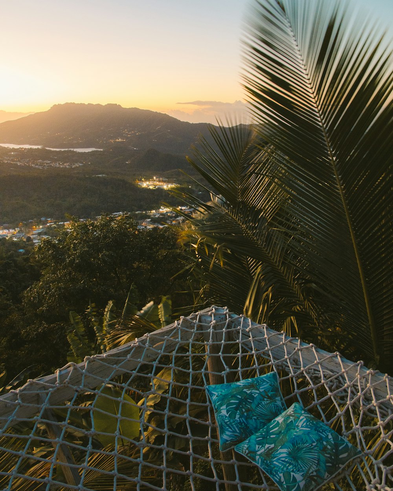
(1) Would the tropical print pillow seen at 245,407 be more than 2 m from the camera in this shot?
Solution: Yes.
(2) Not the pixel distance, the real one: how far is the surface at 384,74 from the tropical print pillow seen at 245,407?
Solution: Around 2.38 m.
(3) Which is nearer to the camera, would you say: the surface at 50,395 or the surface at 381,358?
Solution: The surface at 50,395.
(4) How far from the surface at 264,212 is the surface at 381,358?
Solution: Around 1.61 m.
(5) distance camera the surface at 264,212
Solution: Around 4.14 m.
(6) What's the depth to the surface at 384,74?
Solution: Around 2.92 m.
